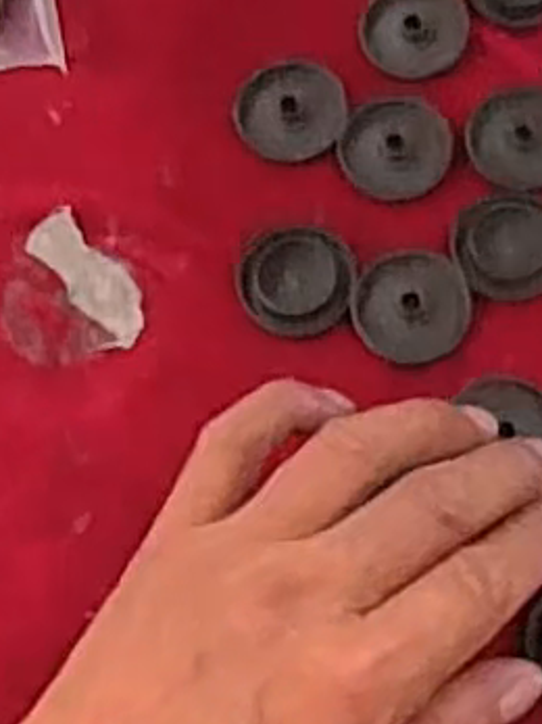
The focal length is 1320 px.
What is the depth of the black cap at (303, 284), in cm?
37.8
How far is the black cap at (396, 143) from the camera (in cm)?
39.2
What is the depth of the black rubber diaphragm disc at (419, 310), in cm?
37.4
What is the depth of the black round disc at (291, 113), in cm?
39.6
